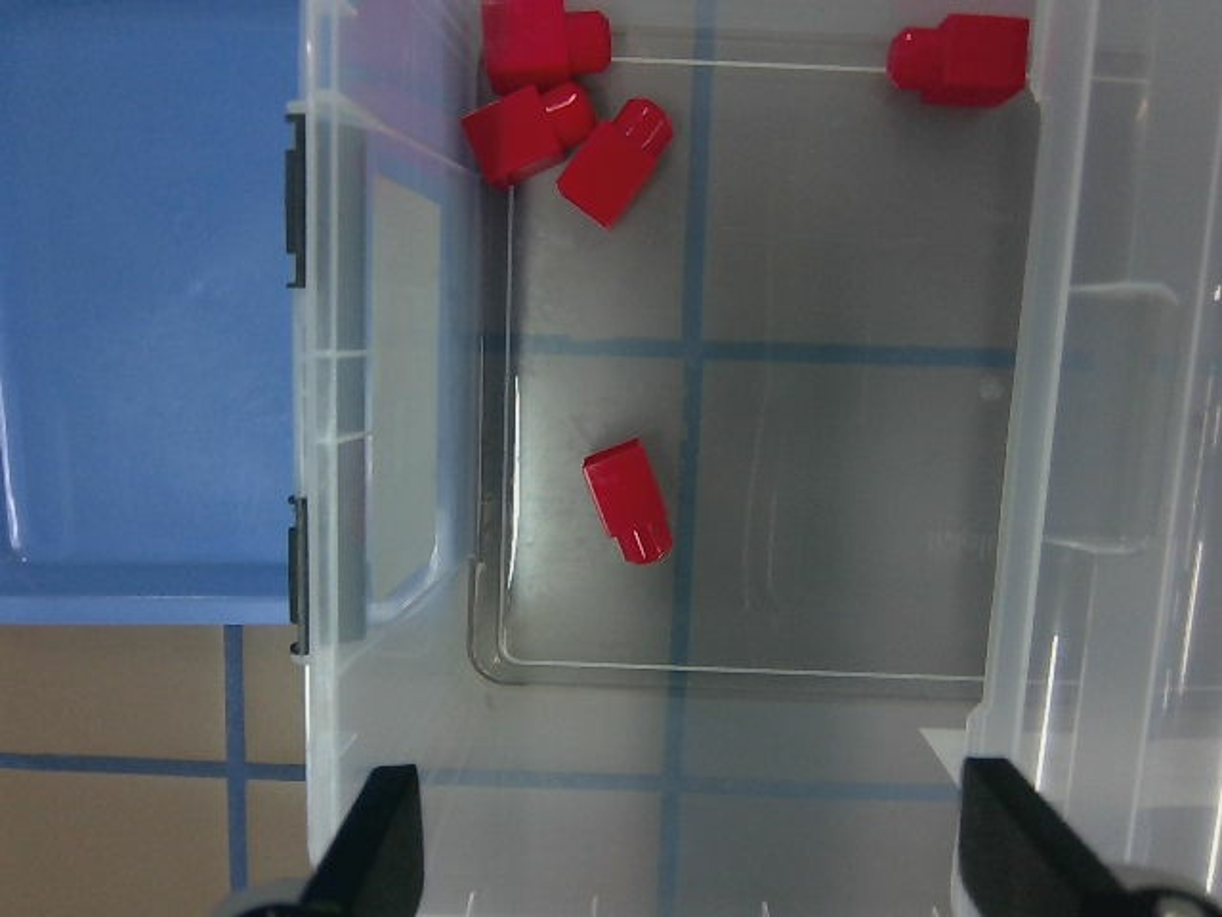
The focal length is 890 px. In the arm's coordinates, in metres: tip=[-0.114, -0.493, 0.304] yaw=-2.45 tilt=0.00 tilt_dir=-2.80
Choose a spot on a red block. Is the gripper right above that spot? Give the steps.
Red block: pixel (965, 62)
Where the gripper would land: (645, 520)
Offset right in the picture: about 0.145 m
Offset up in the picture: about 0.203 m
Picture right, in the arm's axes = (cos(yaw), sin(yaw)) = (cos(-2.45), sin(-2.45)) = (-0.770, -0.638)
Picture up, in the arm's axes = (-sin(yaw), cos(yaw)) = (0.638, -0.770)
Move = offset right * picture right + offset up * picture up = 0.145 * (-0.770, -0.638) + 0.203 * (0.638, -0.770) = (0.018, -0.249) m
New position = tip + move = (-0.114, -0.493) + (0.018, -0.249) = (-0.096, -0.742) m
Length of the move = sqrt(0.018^2 + (-0.249)^2) = 0.250 m
Lined up (within 0.02 m)? 0.250 >= 0.02, so no
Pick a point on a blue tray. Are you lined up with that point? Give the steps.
Blue tray: pixel (146, 323)
Where the gripper would land: (645, 520)
Offset right in the picture: about -0.247 m
Offset up in the picture: about 0.098 m
Picture right, in the arm's axes = (cos(yaw), sin(yaw)) = (cos(-2.45), sin(-2.45)) = (-0.770, -0.638)
Picture up, in the arm's axes = (-sin(yaw), cos(yaw)) = (0.638, -0.770)
Move = offset right * picture right + offset up * picture up = -0.247 * (-0.770, -0.638) + 0.098 * (0.638, -0.770) = (0.253, 0.082) m
New position = tip + move = (-0.114, -0.493) + (0.253, 0.082) = (0.139, -0.411) m
Length of the move = sqrt(0.253^2 + 0.082^2) = 0.266 m
Lined up (within 0.02 m)? 0.266 >= 0.02, so no
